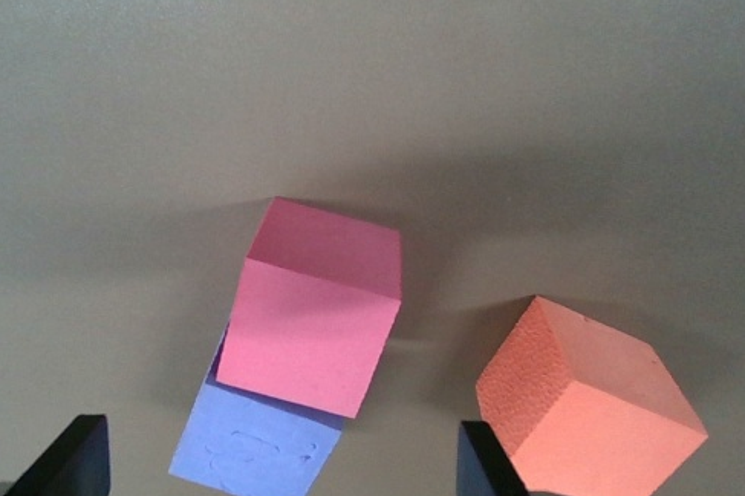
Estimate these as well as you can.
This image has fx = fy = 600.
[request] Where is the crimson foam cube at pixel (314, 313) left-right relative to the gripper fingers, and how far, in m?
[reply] right by 0.008 meters
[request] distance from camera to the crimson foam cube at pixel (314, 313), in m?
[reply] 0.222 meters
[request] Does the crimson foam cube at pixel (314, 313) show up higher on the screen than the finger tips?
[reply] yes
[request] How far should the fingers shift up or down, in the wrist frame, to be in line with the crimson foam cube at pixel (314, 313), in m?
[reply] up by 0.024 meters
